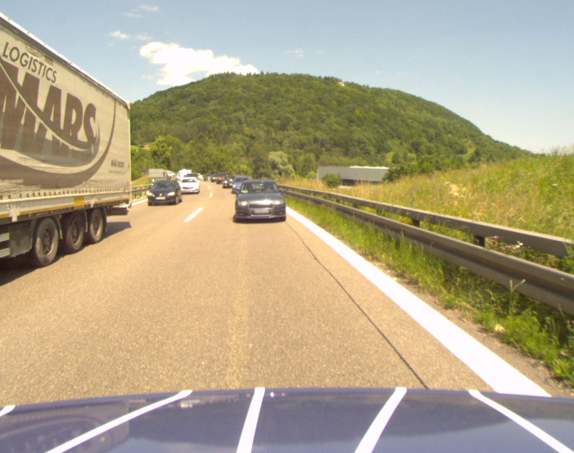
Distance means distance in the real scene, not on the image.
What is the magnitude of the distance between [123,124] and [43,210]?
5579 mm

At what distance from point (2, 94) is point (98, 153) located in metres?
4.08

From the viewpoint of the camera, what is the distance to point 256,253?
351 inches

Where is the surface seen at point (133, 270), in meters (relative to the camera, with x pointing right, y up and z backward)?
(-2.84, -0.78, -7.59)

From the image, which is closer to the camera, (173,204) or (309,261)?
(309,261)

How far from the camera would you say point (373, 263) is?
24.7 ft

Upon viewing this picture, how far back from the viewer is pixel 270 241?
1048 centimetres

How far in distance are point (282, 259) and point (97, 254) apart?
426 centimetres

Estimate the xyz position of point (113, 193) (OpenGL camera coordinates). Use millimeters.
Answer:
(-4724, 892, -10938)

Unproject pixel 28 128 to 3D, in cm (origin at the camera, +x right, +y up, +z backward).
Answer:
(-425, 160, -641)

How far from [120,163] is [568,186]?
12.0m

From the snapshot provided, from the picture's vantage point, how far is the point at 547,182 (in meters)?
11.8

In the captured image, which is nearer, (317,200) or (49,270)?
(49,270)

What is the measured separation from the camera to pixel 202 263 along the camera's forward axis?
807cm

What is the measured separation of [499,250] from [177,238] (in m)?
8.38

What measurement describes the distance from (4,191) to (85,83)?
398cm

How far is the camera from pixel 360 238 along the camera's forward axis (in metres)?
9.17

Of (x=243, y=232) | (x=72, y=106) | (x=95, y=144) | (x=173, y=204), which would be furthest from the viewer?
(x=173, y=204)

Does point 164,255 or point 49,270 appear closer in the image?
point 49,270

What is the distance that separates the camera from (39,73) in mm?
6764

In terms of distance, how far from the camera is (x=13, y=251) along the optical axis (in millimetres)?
6237

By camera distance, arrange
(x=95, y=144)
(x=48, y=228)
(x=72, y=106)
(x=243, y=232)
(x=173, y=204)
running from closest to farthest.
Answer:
1. (x=48, y=228)
2. (x=72, y=106)
3. (x=95, y=144)
4. (x=243, y=232)
5. (x=173, y=204)

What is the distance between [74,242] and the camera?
8.77 meters
